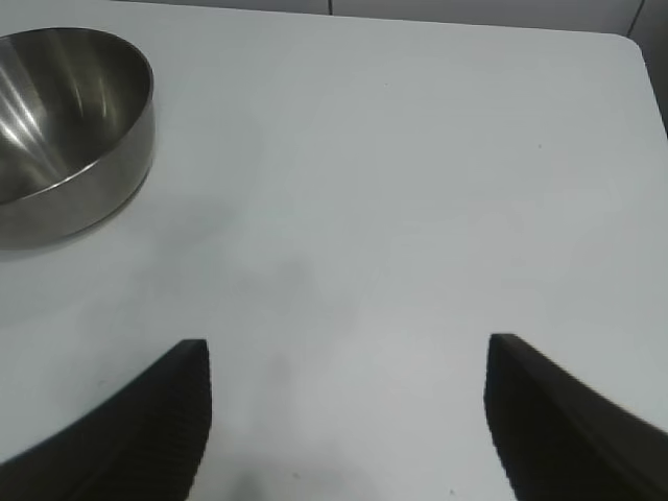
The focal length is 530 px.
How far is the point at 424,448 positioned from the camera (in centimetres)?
31.1

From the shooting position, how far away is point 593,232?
0.423 m

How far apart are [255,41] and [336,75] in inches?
4.58

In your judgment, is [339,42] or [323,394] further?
[339,42]

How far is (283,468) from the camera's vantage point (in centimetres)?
30.2

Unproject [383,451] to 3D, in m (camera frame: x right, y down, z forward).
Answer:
(0.026, 0.122, 0.309)

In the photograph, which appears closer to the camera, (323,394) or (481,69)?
(323,394)

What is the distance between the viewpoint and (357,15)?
68.5 cm

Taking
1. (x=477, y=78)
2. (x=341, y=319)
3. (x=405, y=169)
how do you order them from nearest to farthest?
(x=341, y=319) → (x=405, y=169) → (x=477, y=78)

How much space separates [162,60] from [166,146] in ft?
0.495

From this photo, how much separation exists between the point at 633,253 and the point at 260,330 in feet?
0.933

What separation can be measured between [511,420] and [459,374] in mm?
244

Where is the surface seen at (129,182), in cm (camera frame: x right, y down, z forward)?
(-15.9, -4.4, 41.2)

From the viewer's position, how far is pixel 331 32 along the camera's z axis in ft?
2.062

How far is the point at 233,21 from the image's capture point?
643 mm

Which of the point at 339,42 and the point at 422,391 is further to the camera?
the point at 339,42

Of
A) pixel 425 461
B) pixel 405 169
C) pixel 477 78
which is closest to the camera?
pixel 425 461

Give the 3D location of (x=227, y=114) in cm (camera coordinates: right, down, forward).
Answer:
(-10.7, -12.1, 52.1)

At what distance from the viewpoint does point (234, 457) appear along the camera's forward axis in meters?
0.306

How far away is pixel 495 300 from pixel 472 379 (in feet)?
0.217

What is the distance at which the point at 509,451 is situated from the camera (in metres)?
0.108

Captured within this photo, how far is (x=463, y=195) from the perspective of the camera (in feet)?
1.473

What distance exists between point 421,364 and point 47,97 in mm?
404
